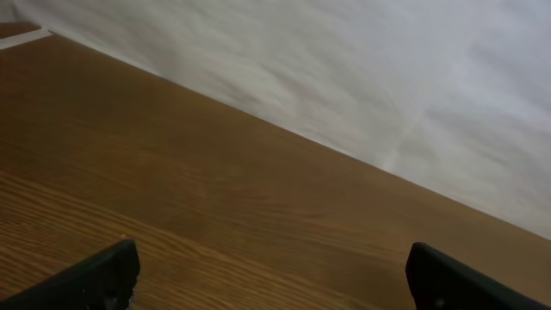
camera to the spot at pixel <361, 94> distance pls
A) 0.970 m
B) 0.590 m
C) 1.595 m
B) 0.590 m
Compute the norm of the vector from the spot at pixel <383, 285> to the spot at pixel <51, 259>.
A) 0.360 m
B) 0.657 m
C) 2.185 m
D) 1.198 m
A) 0.360 m
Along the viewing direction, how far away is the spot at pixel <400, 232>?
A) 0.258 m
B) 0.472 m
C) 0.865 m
B) 0.472 m
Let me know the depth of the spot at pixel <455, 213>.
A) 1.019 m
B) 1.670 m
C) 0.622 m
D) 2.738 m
C) 0.622 m
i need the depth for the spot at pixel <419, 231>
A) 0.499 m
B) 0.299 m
A) 0.499 m
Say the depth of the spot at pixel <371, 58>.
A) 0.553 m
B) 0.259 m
A) 0.553 m
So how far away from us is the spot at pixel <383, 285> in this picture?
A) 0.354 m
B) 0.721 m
A) 0.354 m
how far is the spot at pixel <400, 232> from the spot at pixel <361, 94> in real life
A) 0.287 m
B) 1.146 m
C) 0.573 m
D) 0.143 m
A) 0.287 m
